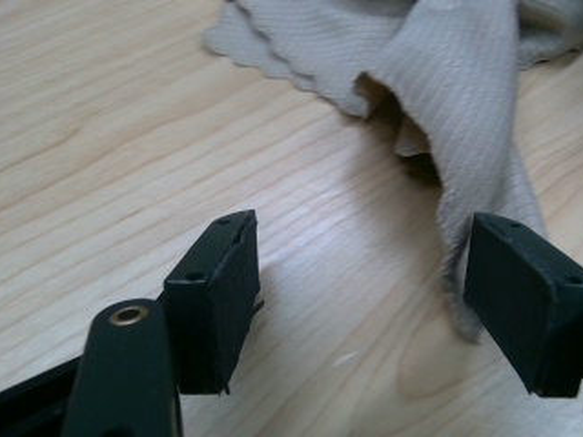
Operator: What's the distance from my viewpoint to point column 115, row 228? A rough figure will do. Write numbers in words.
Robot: twelve centimetres
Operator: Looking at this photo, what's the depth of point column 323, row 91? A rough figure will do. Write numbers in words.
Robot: fourteen centimetres
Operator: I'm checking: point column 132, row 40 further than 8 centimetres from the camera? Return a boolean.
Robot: true
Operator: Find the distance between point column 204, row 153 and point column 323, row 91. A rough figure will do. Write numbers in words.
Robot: five centimetres
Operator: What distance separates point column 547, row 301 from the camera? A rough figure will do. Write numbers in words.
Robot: six centimetres
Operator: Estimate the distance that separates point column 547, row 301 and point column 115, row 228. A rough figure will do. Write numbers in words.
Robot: eleven centimetres
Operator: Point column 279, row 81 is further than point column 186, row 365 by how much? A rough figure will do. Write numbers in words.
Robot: eight centimetres
